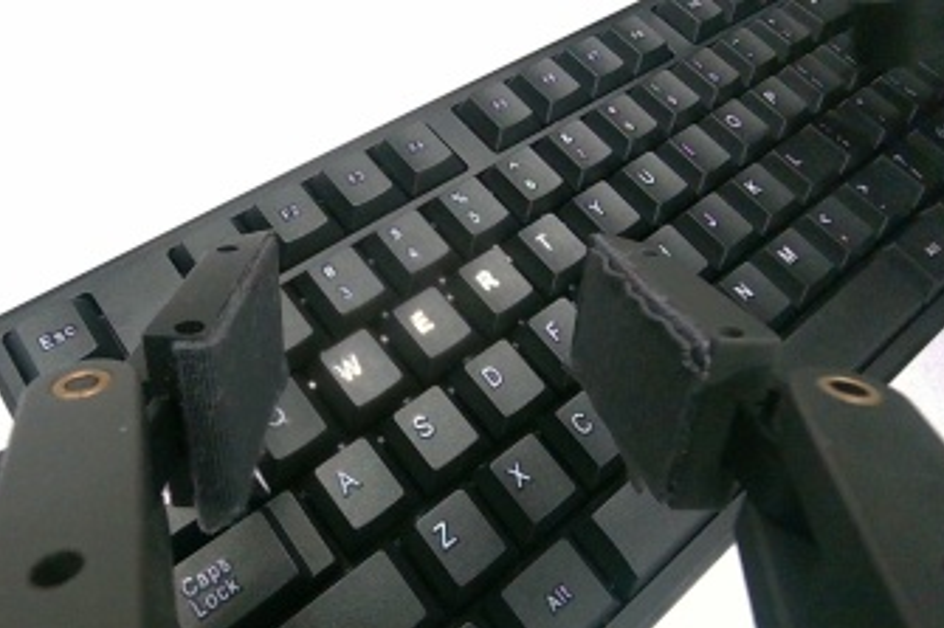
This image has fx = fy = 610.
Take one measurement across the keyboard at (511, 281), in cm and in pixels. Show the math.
Actual span ≈ 13.4 cm
Edge pixels: (423, 104), (673, 603)
Span in the image = √((673 − 423)² + (603 − 104)²) = 558 px
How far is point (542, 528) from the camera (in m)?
0.119
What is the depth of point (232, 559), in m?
0.110
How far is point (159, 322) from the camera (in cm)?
7.8
